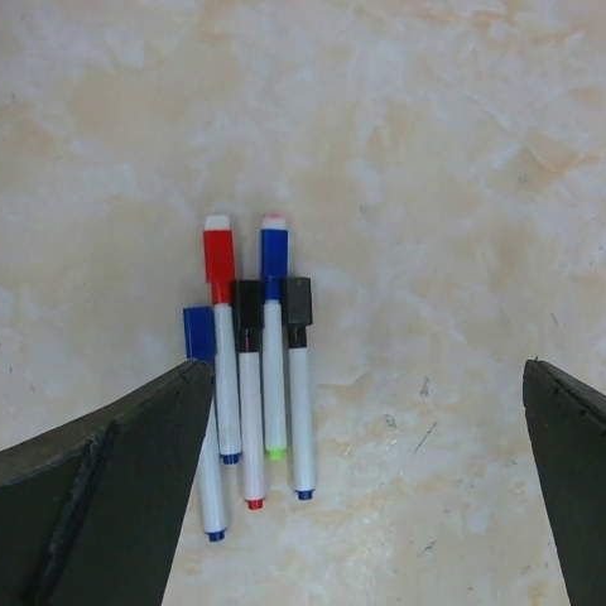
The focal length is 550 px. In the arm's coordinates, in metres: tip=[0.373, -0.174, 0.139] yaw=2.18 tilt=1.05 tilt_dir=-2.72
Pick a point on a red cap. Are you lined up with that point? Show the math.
Red cap: at (220, 270)
Going straight down, the gripper lands at: (287, 378)
Offset right in the picture ≈ -0.034 m
Offset up in the picture ≈ 0.048 m
Picture right, in the arm's axes = (cos(yaw), sin(yaw)) = (cos(2.18), sin(2.18)) = (-0.572, 0.820)
Picture up, in the arm's axes = (-sin(yaw), cos(yaw)) = (-0.820, -0.572)
Move = offset right × picture right + offset up × picture up = -0.034 × (-0.572, 0.820) + 0.048 × (-0.820, -0.572) = (-0.020, -0.055) m
Goal = tip + move = (0.373, -0.174) + (-0.020, -0.055) = (0.353, -0.229) m
Length of the move = √((-0.020)² + (-0.055)²) = 0.059 m
Lined up (within 0.02 m)? 0.059 ≥ 0.02, so no
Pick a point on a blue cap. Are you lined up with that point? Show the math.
Blue cap: at (272, 236)
Going straight down, the gripper lands at: (287, 378)
Offset right in the picture ≈ -0.011 m
Offset up in the picture ≈ 0.065 m
Picture right, in the arm's axes = (cos(yaw), sin(yaw)) = (cos(2.18), sin(2.18)) = (-0.572, 0.820)
Picture up, in the arm's axes = (-sin(yaw), cos(yaw)) = (-0.820, -0.572)
Move = offset right × picture right + offset up × picture up = -0.011 × (-0.572, 0.820) + 0.065 × (-0.820, -0.572) = (-0.047, -0.046) m
Goal = tip + move = (0.373, -0.174) + (-0.047, -0.046) = (0.326, -0.220) m
Length of the move = √((-0.047)² + (-0.046)²) = 0.066 m
Lined up (within 0.02 m)? 0.066 ≥ 0.02, so no
